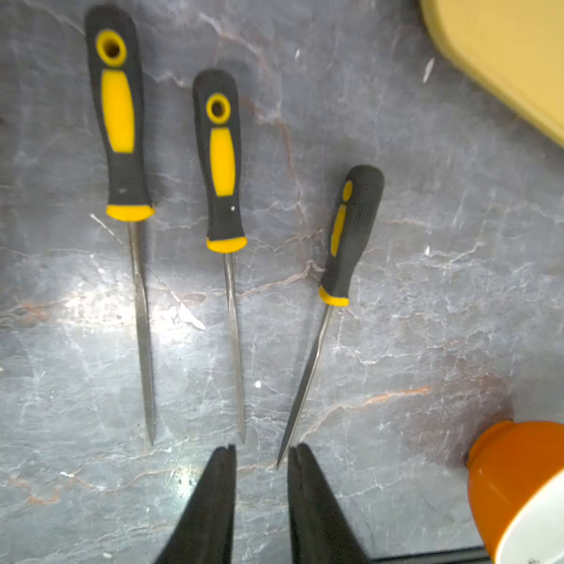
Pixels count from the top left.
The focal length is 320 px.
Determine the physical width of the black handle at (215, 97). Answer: 1.5 cm
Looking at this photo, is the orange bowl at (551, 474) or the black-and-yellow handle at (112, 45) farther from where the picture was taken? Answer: The orange bowl
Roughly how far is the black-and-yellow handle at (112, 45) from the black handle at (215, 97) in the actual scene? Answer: 3.4 cm
